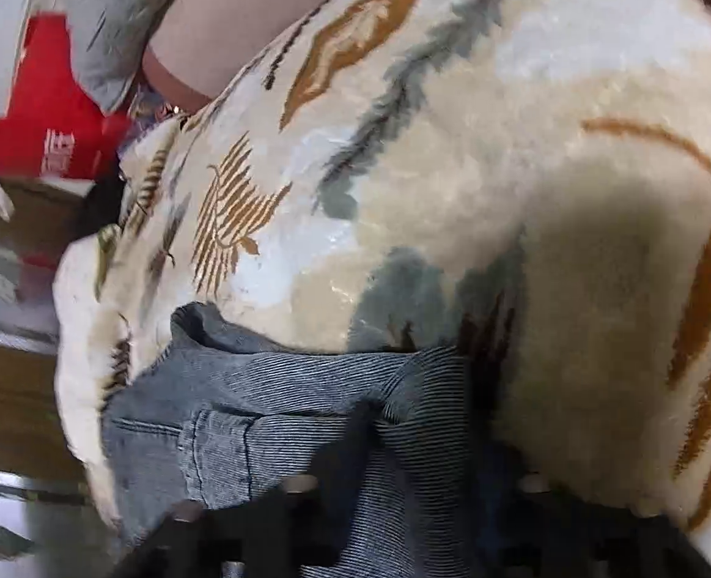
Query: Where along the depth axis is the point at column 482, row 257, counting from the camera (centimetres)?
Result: 11 cm.
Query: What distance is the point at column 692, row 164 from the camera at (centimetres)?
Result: 6 cm.
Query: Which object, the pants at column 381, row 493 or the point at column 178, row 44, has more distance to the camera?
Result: The point at column 178, row 44.
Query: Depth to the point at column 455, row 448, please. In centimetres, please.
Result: 9 cm.
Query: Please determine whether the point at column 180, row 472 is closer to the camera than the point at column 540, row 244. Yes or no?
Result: No.
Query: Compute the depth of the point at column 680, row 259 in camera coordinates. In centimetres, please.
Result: 6 cm.
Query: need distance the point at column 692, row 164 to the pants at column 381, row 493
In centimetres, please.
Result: 12 cm.
